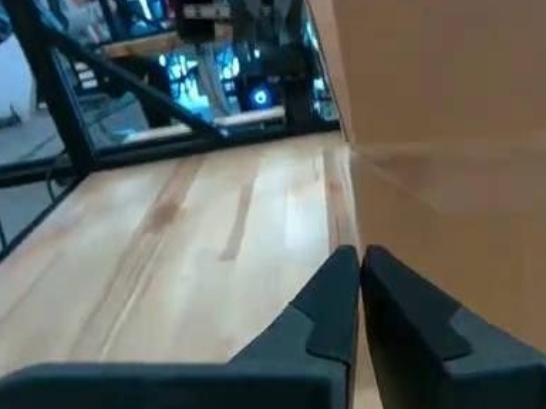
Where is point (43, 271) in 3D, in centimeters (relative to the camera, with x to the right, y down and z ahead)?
(-23.3, 6.9, 50.5)

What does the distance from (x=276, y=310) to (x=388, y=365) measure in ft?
0.919

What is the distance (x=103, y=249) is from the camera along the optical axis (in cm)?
51.1

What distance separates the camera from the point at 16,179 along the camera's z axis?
0.672 m

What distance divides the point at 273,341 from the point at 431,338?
0.86 inches

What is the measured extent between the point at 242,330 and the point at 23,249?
33.7 cm

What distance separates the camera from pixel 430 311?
0.070 m

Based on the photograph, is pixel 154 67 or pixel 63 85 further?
pixel 154 67

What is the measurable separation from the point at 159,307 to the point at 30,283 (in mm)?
173

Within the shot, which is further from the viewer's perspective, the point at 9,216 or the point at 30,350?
the point at 9,216

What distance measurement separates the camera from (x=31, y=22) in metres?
0.594

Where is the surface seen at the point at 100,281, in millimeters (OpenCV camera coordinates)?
(-161, 73, 459)

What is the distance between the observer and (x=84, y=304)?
1.426ft

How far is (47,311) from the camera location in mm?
442

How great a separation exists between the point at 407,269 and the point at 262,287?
0.300 metres

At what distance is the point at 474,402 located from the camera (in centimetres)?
4.6

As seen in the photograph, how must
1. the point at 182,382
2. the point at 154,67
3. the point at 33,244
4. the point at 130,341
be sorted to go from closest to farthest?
1. the point at 182,382
2. the point at 130,341
3. the point at 33,244
4. the point at 154,67

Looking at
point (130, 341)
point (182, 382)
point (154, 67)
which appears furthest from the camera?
point (154, 67)

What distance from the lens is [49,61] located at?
61.1 cm

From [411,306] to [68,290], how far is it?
0.449 meters

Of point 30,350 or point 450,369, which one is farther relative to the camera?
point 30,350

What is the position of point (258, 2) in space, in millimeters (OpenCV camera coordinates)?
(-14, -205, 467)

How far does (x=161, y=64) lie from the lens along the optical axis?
1.163 meters
